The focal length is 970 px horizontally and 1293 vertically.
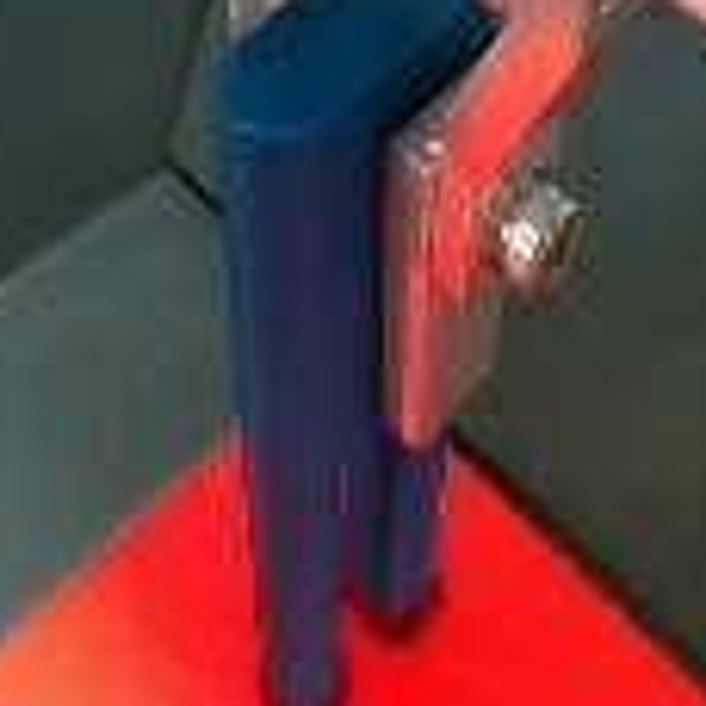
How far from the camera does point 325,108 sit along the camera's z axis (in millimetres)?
118

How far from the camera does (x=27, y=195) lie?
1.030 ft

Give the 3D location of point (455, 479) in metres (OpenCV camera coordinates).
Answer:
(0.022, 0.021, 0.212)

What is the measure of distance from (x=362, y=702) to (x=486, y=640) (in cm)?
2.7

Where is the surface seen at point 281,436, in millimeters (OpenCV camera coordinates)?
(-10, 9, 142)

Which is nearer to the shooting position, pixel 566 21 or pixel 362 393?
pixel 566 21

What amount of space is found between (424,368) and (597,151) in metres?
0.14

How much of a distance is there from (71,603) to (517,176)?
0.379 feet

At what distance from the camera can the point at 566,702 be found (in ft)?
0.60

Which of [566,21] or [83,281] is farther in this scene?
[83,281]

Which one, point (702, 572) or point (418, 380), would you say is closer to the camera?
point (418, 380)

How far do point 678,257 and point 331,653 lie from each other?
131 mm

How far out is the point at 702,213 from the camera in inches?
9.82

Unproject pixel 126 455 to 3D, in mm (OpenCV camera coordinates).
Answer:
(-65, 22, 276)

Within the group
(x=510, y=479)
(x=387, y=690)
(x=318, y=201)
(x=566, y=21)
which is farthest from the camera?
(x=510, y=479)

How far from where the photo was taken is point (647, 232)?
25.6cm

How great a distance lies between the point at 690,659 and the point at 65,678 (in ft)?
0.51

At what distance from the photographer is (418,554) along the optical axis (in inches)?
7.16

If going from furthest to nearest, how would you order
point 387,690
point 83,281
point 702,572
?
point 83,281 > point 702,572 > point 387,690

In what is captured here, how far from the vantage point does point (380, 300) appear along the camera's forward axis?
5.50 inches

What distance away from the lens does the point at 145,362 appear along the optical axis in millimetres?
296

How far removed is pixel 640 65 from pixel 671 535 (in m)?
0.09

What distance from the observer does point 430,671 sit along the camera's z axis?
18.5 cm
